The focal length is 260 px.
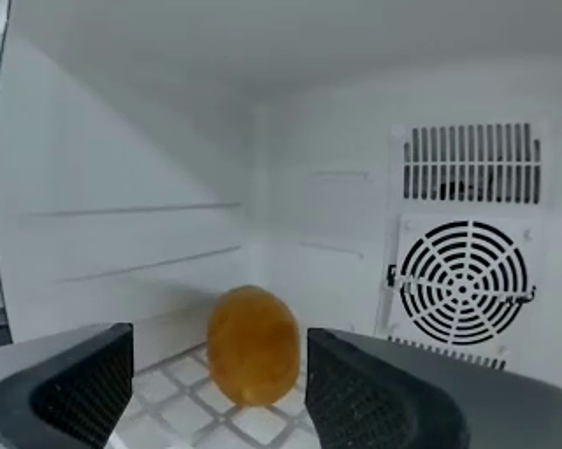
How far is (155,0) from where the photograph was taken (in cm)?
8.1

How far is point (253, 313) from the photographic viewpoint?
0.159 m

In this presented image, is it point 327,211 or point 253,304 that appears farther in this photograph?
point 327,211

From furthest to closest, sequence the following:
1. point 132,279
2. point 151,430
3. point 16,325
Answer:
point 132,279
point 151,430
point 16,325

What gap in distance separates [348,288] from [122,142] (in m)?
0.189

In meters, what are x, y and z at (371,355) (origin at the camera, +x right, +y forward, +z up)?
(0.027, 0.075, -0.038)

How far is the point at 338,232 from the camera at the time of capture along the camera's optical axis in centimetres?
20.3

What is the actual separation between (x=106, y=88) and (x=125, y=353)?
14.4 centimetres

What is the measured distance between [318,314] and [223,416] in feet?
0.345

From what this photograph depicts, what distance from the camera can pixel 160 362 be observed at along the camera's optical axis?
0.180 m

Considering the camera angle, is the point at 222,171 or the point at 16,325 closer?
the point at 16,325

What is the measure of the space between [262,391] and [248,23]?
0.192m

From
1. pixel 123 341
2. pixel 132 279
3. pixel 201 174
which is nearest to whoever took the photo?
pixel 123 341

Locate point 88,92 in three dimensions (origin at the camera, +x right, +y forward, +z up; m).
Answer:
(-0.108, 0.115, 0.077)

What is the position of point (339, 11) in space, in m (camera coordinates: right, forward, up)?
(0.031, 0.101, 0.094)

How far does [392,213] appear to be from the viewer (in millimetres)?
181

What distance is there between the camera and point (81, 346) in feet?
0.189

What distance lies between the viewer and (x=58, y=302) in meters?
0.117

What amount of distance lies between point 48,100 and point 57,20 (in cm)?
4.5

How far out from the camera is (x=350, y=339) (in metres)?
0.087

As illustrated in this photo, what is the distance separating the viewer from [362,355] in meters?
0.076

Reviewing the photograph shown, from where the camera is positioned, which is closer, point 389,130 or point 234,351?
point 234,351

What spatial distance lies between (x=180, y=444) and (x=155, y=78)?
221 mm
